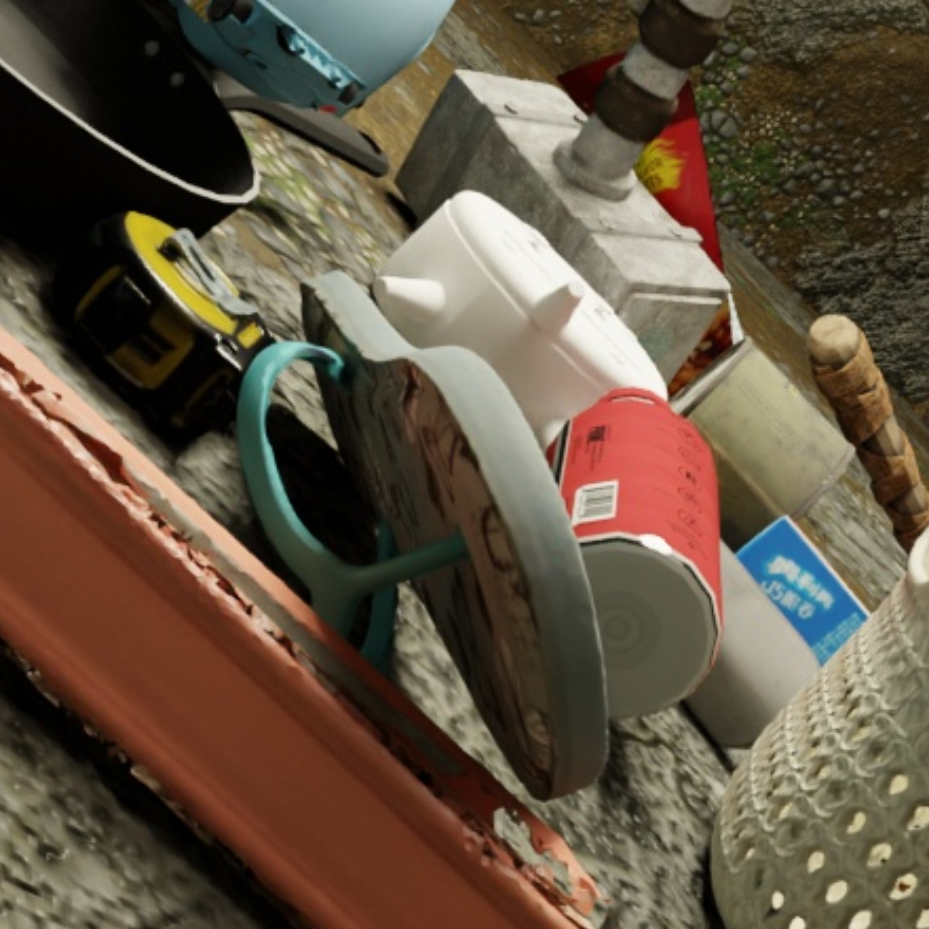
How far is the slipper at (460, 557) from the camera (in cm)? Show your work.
Opposite edges: (302, 293), (607, 754)
Real size across the line of sight ≈ 13.4 cm
Size in pixels = sqrt((607 - 302)^2 + (754 - 293)^2) = 553 px
Focal length ≈ 1940 px
Depth = focal length * real size / size in pixels = 1940 * 13.4 / 553 = 47.0 cm
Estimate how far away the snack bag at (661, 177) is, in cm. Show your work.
Opposite edges: (608, 54), (719, 361)
Real size across the line of sight ≈ 17.1 cm
Size in pixels = sqrt((719 - 608)^2 + (361 - 54)^2) = 326 px
Depth = focal length * real size / size in pixels = 1940 * 17.1 / 326 = 101.8 cm
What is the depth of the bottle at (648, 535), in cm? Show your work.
Opposite edges: (614, 390), (681, 700)
Real size across the line of sight ≈ 10.7 cm
Size in pixels = sqrt((681 - 614)^2 + (700 - 390)^2) = 317 px
Depth = focal length * real size / size in pixels = 1940 * 10.7 / 317 = 65.5 cm
